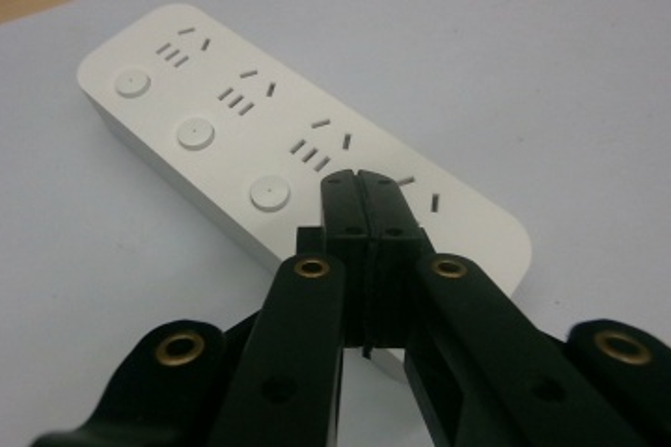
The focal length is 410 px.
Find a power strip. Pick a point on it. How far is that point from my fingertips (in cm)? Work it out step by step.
Where the fingertips would meet: pixel (362, 231), depth ≈ 11.2 cm
Power strip: pixel (243, 133), depth ≈ 17.0 cm
Forward = object depth - fingertip depth = 17.0 - 11.2 = 5.8 cm
Right of the fingertips ≈ -4.5 cm
Down from the fingertips ≈ -4.0 cm
Straight-line distance = √(forward² + right² + down²) = √(5.8² + (-4.5)² + (-4.0)²) = 8.4 cm
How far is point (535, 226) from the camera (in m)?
0.180
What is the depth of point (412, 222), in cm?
8.7
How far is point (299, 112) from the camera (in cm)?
17.3
